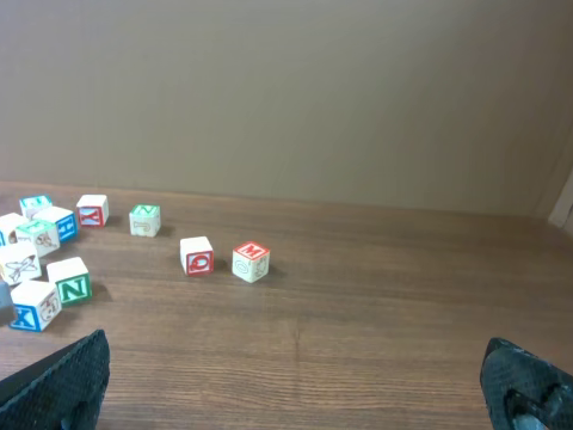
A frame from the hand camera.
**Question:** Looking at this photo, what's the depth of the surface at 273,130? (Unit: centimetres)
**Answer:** roughly 59.0 cm

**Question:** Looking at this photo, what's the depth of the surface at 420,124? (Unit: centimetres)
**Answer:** roughly 59.8 cm

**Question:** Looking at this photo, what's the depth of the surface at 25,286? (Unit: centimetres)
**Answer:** roughly 34.2 cm

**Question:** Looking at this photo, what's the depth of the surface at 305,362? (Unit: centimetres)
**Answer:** roughly 33.4 cm

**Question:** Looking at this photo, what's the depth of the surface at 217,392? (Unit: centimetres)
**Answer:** roughly 29.8 cm

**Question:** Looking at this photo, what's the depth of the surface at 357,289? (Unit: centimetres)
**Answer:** roughly 43.7 cm

